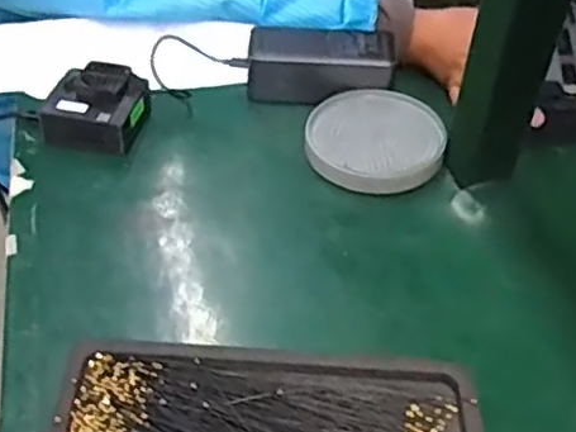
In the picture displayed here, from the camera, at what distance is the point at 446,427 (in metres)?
0.445

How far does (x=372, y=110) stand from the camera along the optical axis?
0.631 metres

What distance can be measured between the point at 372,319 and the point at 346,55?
24.0 cm

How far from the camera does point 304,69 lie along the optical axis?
648mm

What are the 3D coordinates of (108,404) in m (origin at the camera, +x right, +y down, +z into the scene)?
(-0.104, 0.109, 0.425)

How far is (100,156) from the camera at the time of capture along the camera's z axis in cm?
60.0

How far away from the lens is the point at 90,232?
54.3cm

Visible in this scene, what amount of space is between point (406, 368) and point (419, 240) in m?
0.118

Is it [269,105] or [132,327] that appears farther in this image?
[269,105]

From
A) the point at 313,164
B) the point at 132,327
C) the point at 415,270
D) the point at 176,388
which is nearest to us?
the point at 176,388

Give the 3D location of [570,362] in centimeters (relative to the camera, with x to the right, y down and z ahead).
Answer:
(17.6, 9.2, 48.6)

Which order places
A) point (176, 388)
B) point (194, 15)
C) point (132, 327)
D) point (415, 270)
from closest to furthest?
1. point (176, 388)
2. point (132, 327)
3. point (415, 270)
4. point (194, 15)

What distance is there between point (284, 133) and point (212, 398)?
0.277 m

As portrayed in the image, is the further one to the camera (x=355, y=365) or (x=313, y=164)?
(x=313, y=164)

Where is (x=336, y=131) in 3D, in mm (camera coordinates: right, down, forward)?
(38, -69, 617)

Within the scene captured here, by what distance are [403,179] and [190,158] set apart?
169mm

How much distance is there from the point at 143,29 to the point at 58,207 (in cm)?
19.9

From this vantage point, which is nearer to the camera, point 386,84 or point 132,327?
point 132,327

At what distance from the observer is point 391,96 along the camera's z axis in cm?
65.3

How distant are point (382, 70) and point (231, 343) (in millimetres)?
289

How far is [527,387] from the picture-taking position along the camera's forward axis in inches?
18.64

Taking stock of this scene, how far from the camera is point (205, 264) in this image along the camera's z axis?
1.713ft

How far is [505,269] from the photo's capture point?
54.3 cm
